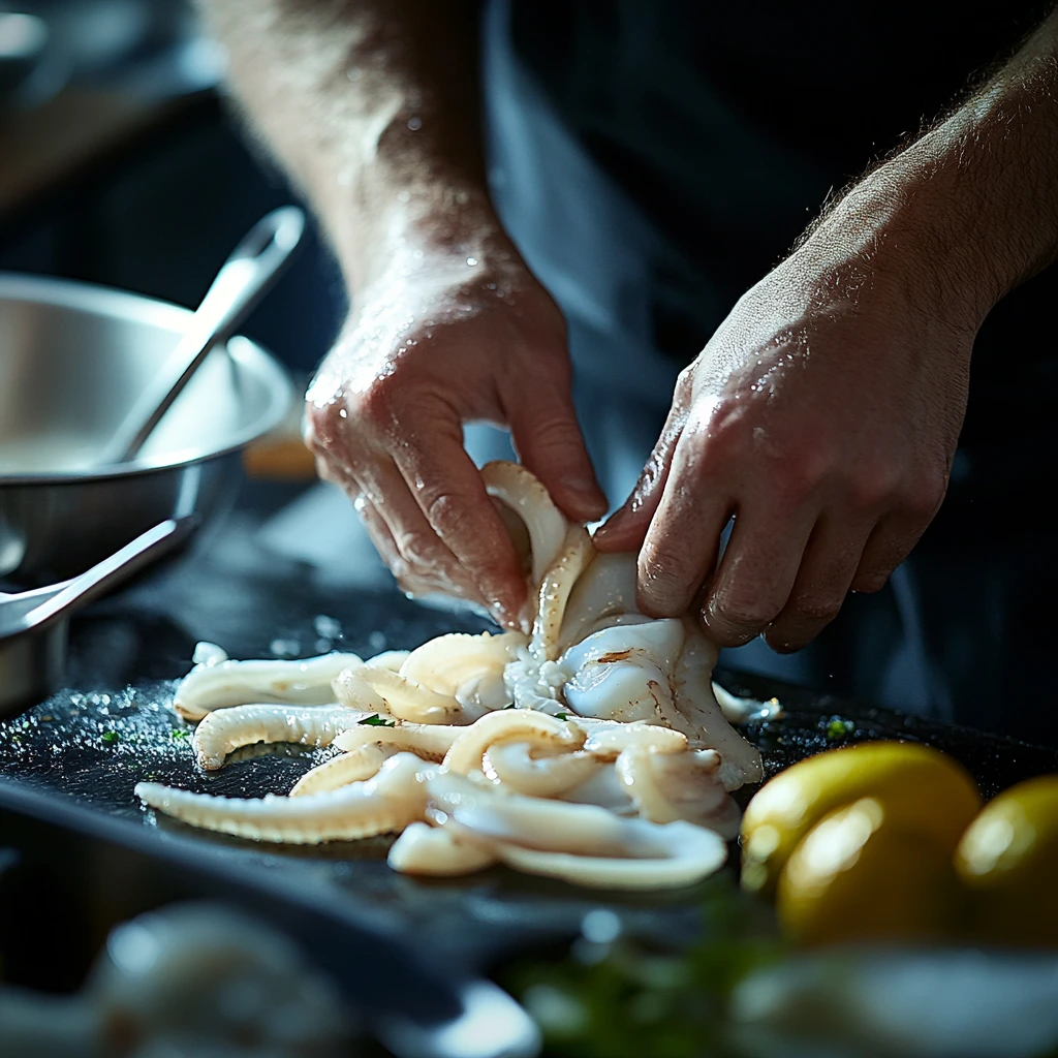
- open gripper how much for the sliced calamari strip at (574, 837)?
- 2.4 cm
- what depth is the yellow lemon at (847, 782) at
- 64.1 cm
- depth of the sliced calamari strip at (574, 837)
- 67.5 cm
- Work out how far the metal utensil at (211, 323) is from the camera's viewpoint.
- 100.7 cm
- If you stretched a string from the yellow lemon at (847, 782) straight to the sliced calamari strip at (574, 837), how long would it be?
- 9.1 cm
